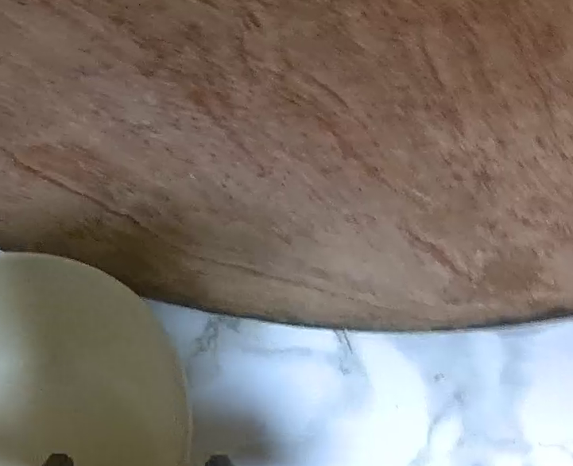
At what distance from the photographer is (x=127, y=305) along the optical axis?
6.29 inches

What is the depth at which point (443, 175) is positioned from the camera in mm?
153

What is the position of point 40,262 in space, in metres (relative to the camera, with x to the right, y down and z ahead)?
(-0.073, 0.008, 0.167)

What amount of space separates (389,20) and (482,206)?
63 mm

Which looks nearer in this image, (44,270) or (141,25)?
(141,25)

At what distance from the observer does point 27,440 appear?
158mm

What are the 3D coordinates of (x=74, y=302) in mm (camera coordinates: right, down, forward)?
(-62, 20, 164)

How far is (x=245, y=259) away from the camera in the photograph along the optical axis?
0.193 meters

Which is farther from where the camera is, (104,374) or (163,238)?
(163,238)

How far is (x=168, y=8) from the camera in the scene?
11.9 cm

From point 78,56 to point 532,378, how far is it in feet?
0.649

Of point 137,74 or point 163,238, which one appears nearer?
point 137,74

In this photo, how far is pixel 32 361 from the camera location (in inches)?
6.22

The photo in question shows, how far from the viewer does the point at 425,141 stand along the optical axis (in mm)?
144

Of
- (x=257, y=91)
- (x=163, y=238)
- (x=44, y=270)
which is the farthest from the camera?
(x=163, y=238)

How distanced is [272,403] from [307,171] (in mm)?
90

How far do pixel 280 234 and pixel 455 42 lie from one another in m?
0.083

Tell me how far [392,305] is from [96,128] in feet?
0.380

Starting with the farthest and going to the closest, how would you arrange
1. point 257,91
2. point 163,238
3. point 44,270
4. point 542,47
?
point 163,238 → point 44,270 → point 257,91 → point 542,47

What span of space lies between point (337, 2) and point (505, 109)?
4.7 cm

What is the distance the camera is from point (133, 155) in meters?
0.157

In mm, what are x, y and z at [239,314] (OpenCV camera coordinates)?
(-18, 31, 222)

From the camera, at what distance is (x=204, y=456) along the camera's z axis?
0.629 ft
